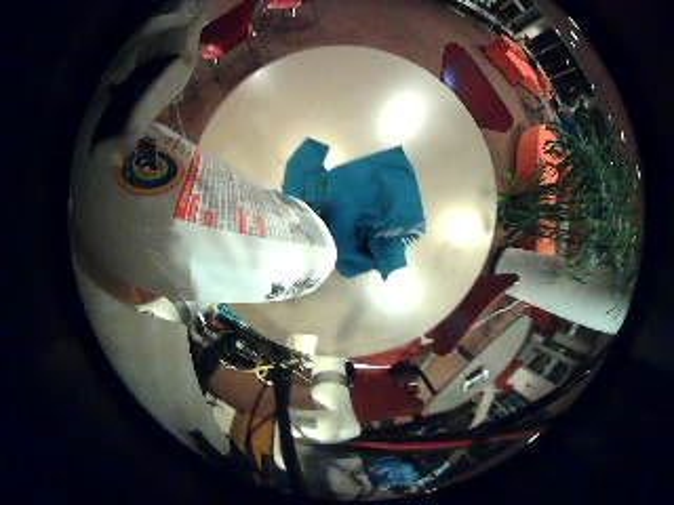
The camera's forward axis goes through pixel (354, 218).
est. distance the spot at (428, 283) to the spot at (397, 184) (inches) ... 11.0
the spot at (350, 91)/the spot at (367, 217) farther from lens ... spot at (350, 91)
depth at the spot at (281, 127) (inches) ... 13.6
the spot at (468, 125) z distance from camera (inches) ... 16.9
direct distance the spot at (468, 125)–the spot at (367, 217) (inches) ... 19.9
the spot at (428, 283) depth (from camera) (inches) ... 15.3
